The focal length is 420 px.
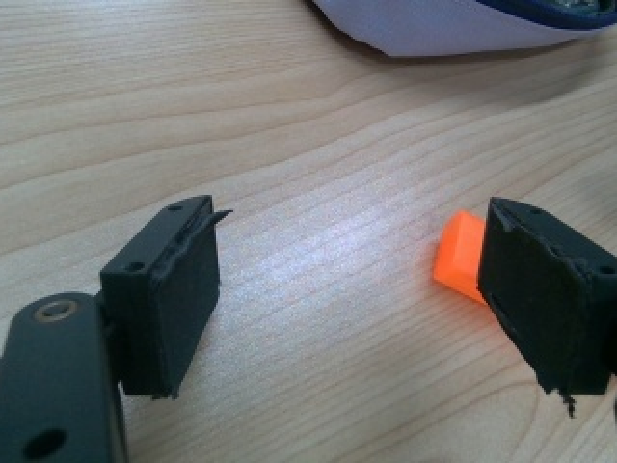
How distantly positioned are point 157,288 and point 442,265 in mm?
87

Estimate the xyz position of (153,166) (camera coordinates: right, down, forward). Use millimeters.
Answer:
(-46, -19, 124)

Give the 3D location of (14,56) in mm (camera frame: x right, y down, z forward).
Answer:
(-91, -54, 131)

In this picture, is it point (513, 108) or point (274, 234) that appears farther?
point (513, 108)

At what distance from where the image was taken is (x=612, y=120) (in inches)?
8.27

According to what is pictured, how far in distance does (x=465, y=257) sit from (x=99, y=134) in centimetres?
11.3

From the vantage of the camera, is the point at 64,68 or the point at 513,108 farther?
the point at 513,108

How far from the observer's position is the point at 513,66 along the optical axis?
210 millimetres

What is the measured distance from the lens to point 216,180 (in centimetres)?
12.8

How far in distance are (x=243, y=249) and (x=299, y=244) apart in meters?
0.02

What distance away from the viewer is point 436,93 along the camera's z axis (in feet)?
0.59

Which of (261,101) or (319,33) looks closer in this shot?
(261,101)

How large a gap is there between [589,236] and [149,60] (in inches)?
6.99

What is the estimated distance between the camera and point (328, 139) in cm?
14.9

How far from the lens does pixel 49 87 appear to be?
0.421 ft

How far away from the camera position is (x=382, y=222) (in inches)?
5.38

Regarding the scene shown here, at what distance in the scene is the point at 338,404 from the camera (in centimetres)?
10.4

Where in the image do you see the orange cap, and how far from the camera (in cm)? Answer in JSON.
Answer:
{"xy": [459, 259], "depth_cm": 11.8}
